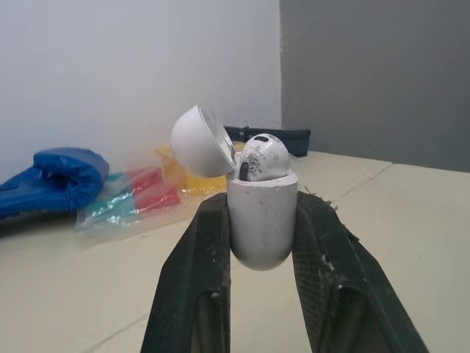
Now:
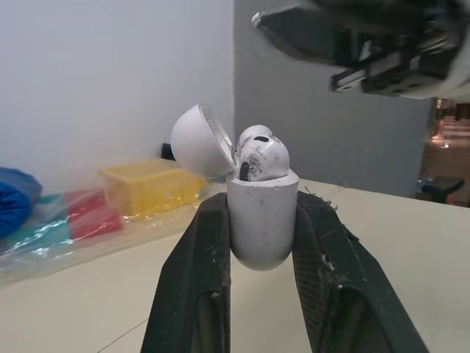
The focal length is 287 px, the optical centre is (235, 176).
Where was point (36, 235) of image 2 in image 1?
[108, 206]
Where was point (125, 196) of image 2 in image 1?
[181, 172]
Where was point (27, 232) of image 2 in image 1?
[101, 203]
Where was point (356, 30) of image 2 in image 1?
moved
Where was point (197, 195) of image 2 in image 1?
hidden
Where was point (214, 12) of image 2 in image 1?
out of view
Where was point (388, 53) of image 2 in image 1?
moved
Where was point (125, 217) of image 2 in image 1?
[183, 190]
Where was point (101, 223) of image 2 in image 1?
[163, 196]
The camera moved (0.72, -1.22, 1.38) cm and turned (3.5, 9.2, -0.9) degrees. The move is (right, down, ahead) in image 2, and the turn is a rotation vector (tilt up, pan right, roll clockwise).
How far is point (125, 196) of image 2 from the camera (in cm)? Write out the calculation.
Match in image 1: (181, 172)
Lens distortion: small
Corrected for the turn = (181, 172) rotated by (-3.5, -9.2, 0.9) degrees = (131, 189)
Shift in y = 189 - 196 = -7 px, too small to triangulate
Estimated depth ≈ 50.1 cm
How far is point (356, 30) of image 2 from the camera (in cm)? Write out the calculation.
Match in image 1: it moved, so can't triangulate
Estimated depth ≈ 14.6 cm
